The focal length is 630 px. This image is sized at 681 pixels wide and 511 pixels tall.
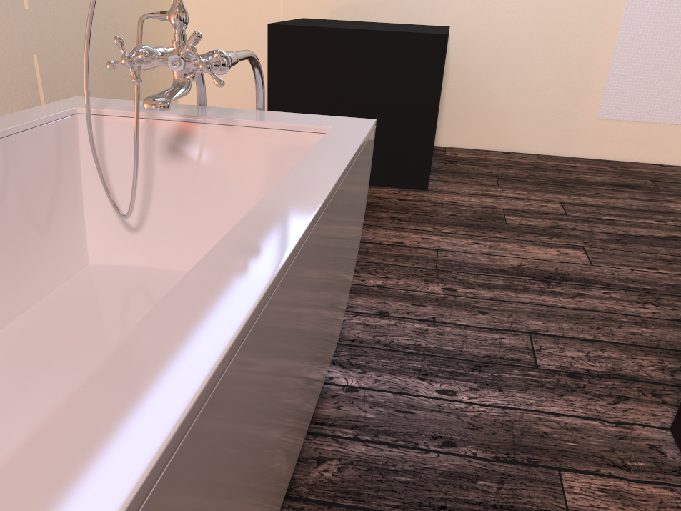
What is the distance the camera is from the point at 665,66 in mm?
3928

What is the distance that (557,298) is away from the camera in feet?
7.26

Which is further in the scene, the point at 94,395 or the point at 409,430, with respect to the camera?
the point at 409,430

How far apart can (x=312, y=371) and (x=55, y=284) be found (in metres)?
0.69

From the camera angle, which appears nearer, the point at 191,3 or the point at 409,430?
the point at 409,430

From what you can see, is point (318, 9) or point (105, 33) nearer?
point (105, 33)

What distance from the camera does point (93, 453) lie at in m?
0.42

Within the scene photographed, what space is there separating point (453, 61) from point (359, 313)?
262 cm

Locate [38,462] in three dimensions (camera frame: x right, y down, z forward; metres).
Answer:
(-0.20, 0.14, 0.41)

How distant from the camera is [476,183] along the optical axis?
3.53 metres

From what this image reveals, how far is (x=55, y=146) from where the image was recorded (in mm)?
1464

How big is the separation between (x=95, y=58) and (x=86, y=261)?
2.24m

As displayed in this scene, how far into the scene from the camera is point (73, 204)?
1.55 metres

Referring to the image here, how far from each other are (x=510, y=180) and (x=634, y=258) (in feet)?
3.74

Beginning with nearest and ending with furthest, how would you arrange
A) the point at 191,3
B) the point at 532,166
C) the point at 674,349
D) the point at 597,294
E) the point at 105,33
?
1. the point at 674,349
2. the point at 597,294
3. the point at 105,33
4. the point at 532,166
5. the point at 191,3

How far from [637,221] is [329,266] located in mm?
2420

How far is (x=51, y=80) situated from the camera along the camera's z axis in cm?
304

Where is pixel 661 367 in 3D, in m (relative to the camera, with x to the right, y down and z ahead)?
(0.92, 0.32, 1.82)

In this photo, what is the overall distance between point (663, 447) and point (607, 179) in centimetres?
254

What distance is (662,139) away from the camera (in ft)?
13.5

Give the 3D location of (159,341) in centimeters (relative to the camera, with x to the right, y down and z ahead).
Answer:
(-16, 8, 56)

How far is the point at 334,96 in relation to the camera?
10.6 ft

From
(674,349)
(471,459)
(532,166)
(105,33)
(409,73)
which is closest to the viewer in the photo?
(471,459)
